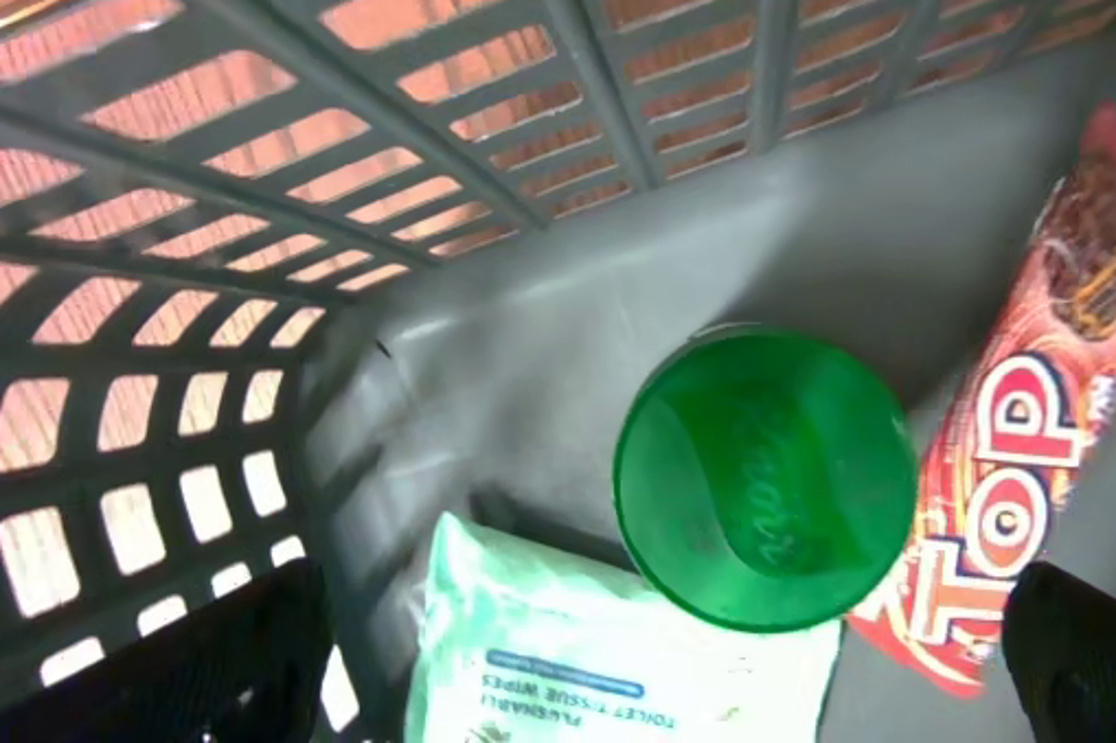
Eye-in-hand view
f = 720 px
[request] If a detector's box for the green-lidded bottle located at column 766, row 478 landed squarely on the pale green wipes pack located at column 593, row 667, is the box displaced to the left or right of where it belongs?
[reply] left
[request] To find the red TOP snack pack located at column 1031, row 437 in a copy of this photo rotated 180 degrees, should you look on the right or left?
[reply] left
[request] From the camera's view, to catch the green-lidded bottle located at column 766, row 478 before it topples sideways into the pale green wipes pack located at column 593, row 667, put the support on its right or left side?
[reply] left
[request] If y counts upward from the bottom of the image, does min(y of the red TOP snack pack located at column 1031, row 437, y of the pale green wipes pack located at column 593, row 667) equal the y of the red TOP snack pack located at column 1031, row 437?
[reply] no
